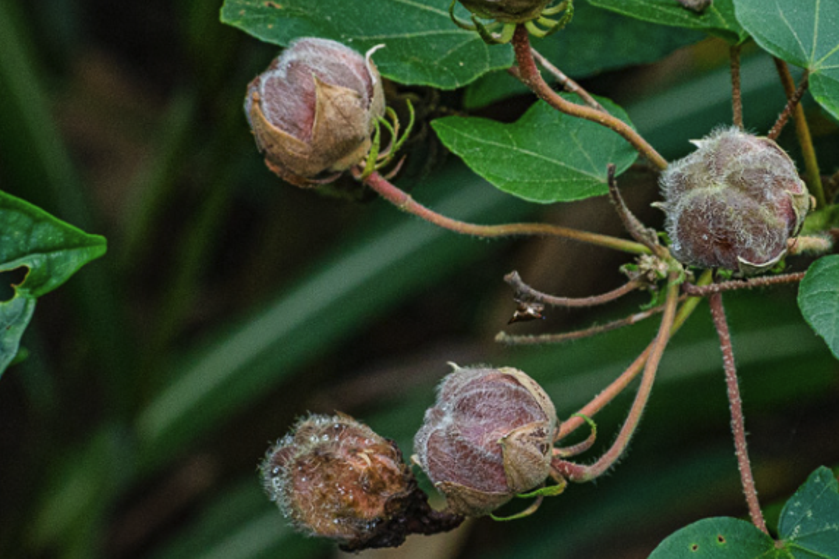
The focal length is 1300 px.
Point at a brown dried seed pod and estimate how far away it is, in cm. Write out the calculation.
Pixel: (340, 482)
Opposite edges: (271, 448), (416, 509)
Size in the image = √((416 - 271)² + (509 - 448)²) = 157 px
Actual size ≈ 2.3 cm
Depth = focal length × actual size / size in the image = 1300 × 2.3 / 157 = 19.0 cm
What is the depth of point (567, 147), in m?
0.212
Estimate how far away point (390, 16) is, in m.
0.226
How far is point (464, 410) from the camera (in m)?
0.179
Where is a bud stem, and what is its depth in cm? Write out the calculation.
Pixel: (492, 230)
Opposite edges: (363, 180), (644, 250)
Size in the image = √((644 - 363)² + (250 - 180)²) = 290 px
Actual size ≈ 4.4 cm
Depth = focal length × actual size / size in the image = 1300 × 4.4 / 290 = 19.7 cm
